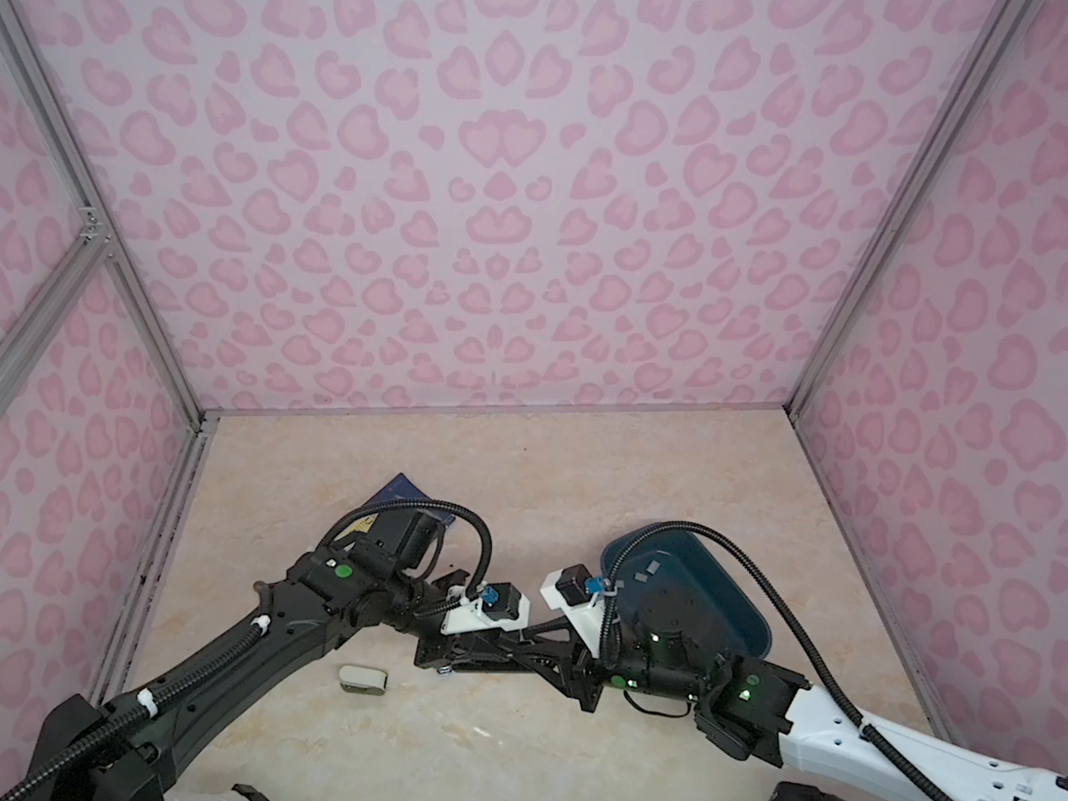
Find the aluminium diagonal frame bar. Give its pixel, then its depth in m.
(72, 270), 0.868 m
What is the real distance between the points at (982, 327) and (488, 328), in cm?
70.9
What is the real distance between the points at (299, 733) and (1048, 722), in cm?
92.9
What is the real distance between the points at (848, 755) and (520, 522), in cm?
61.8
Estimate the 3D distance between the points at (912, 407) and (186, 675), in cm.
105.8
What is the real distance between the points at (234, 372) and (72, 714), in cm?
86.2
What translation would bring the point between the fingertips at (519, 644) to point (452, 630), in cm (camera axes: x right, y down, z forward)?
-7.6, -3.5, -6.9
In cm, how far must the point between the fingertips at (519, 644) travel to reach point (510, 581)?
14.1
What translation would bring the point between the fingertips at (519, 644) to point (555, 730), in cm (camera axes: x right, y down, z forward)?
5.9, 14.9, 11.8
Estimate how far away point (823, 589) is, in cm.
98.5
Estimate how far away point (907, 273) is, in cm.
96.2
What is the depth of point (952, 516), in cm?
89.5
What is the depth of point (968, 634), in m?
0.872
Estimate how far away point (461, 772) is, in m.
0.818
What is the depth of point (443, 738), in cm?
84.9
